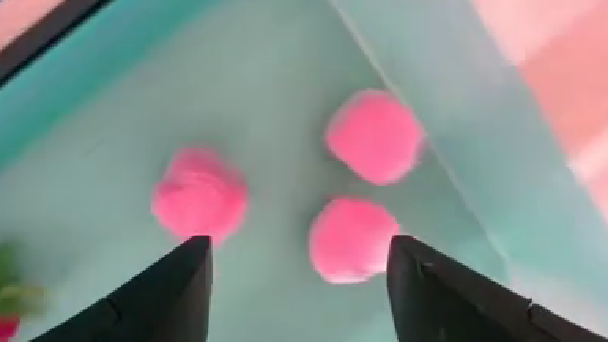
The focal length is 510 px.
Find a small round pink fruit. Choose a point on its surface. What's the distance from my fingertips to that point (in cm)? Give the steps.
Where the fingertips would meet: pixel (299, 262), depth ≈ 11.0 cm
Small round pink fruit: pixel (375, 130), depth ≈ 17.2 cm
Forward = object depth - fingertip depth = 17.2 - 11.0 = 6.2 cm
Right of the fingertips ≈ 3.2 cm
Down from the fingertips ≈ -3.4 cm
Straight-line distance = sqrt(forward^2 + right^2 + down^2) = sqrt(6.2^2 + 3.2^2 + (-3.4)^2) = 7.8 cm
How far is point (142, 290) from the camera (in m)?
0.077
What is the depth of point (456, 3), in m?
0.197
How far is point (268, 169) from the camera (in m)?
0.195
